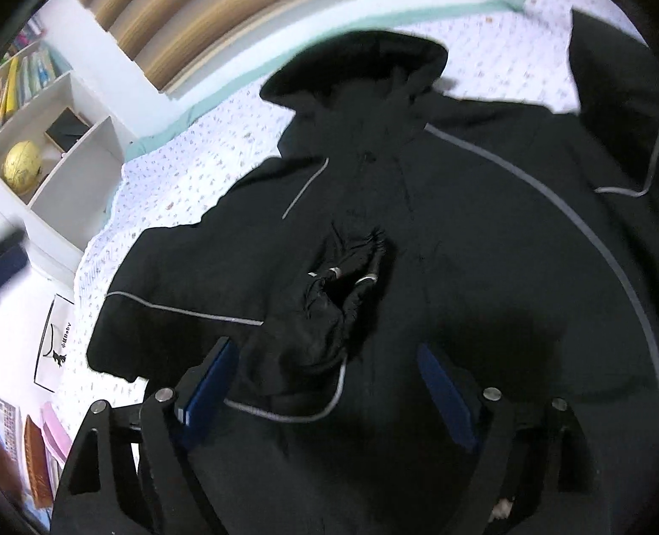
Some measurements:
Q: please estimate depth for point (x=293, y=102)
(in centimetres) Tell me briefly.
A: Close to 33.8cm.
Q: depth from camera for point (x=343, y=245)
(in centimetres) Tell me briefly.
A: I'd estimate 20.5cm.
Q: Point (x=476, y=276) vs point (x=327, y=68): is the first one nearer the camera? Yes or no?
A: Yes.
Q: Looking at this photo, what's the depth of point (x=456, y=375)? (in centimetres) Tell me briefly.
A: I'd estimate 7.6cm.
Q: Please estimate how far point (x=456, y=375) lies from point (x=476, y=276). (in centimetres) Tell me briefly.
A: Around 9.0cm, point to point.
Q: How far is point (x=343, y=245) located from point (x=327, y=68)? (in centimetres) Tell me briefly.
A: Best guess: 33.2cm.
